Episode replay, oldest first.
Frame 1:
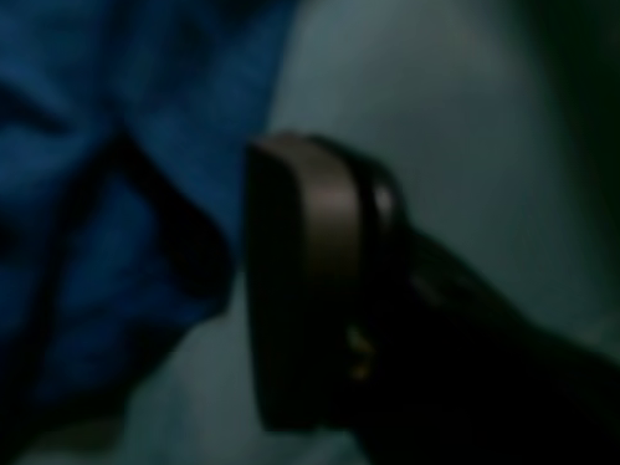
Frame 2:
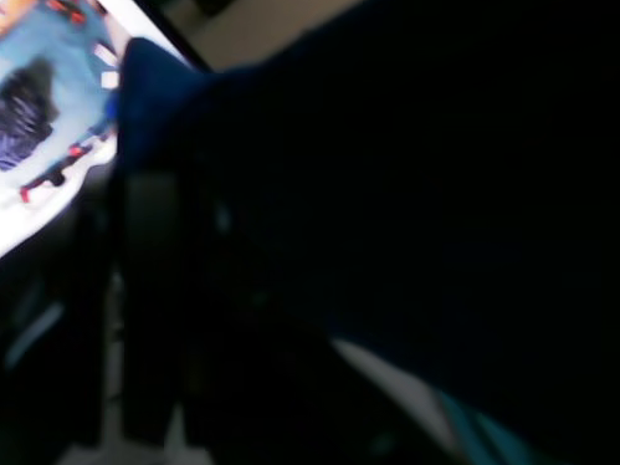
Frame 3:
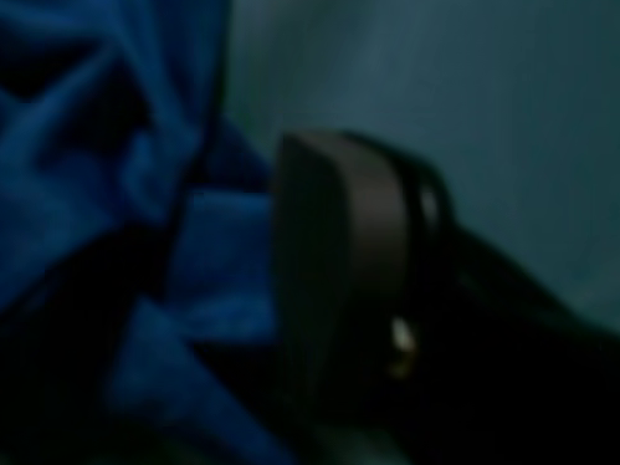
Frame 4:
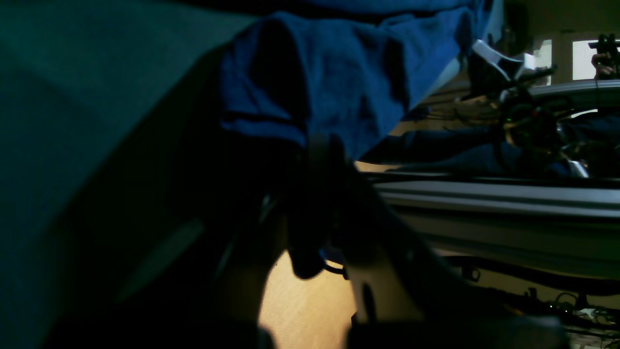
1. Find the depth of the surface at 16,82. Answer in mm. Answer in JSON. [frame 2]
{"value_mm": 570}
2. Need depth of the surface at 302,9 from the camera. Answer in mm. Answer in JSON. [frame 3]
{"value_mm": 135}
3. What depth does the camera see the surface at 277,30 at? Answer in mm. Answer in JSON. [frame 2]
{"value_mm": 1146}
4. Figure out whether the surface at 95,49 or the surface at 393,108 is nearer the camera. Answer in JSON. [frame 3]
{"value": "surface at 95,49"}
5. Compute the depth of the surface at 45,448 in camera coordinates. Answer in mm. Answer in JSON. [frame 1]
{"value_mm": 151}
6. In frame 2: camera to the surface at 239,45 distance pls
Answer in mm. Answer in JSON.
{"value_mm": 1179}
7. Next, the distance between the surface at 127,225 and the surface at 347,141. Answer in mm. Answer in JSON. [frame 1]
{"value_mm": 66}
